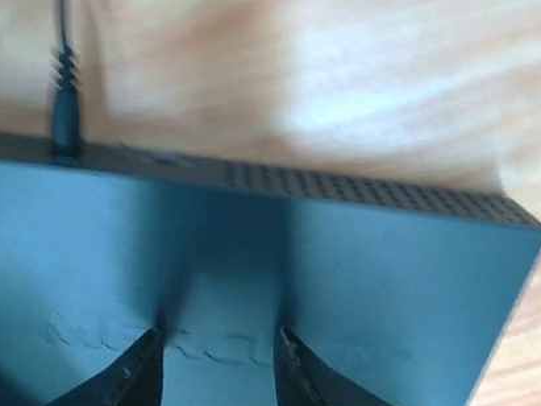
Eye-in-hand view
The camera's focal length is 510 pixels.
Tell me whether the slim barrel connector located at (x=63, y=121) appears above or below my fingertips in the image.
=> above
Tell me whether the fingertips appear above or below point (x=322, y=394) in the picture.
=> above
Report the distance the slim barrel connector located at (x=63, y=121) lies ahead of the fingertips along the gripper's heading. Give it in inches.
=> about 1.4 in
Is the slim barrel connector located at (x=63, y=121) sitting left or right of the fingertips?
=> left
